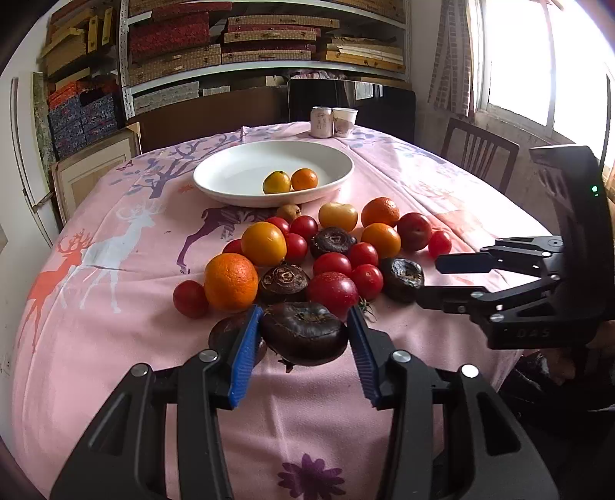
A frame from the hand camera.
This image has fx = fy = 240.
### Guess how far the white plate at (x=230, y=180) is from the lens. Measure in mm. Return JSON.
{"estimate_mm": 369}

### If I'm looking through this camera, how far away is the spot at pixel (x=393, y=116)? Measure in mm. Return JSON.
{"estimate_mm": 1368}

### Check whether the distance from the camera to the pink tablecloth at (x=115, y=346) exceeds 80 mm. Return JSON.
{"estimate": true}

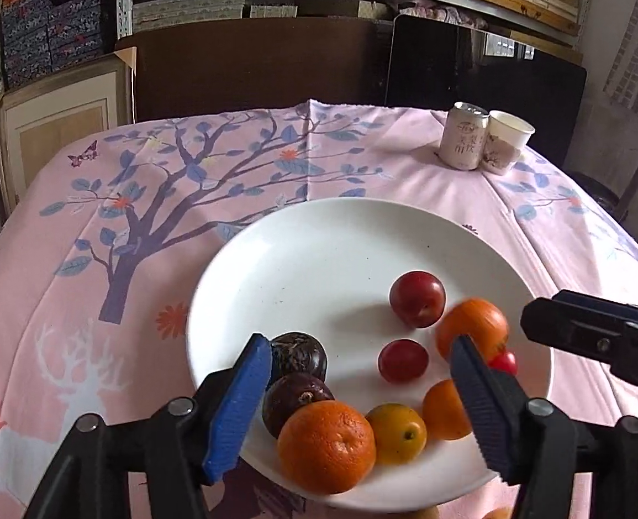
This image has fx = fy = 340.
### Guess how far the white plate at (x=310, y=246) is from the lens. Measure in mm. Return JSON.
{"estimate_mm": 293}

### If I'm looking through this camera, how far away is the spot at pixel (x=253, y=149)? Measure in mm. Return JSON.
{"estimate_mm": 458}

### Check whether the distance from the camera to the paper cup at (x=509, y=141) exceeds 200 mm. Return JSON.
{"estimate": true}

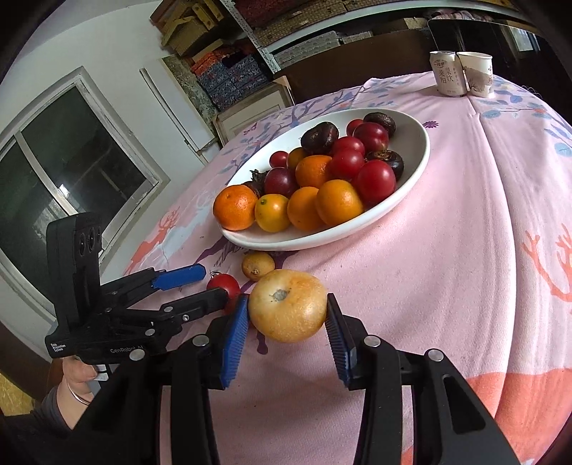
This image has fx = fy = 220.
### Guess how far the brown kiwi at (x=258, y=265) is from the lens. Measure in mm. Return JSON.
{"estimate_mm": 183}

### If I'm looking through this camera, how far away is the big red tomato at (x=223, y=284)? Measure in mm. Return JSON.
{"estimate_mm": 177}

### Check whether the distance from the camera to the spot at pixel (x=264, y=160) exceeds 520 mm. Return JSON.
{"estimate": false}

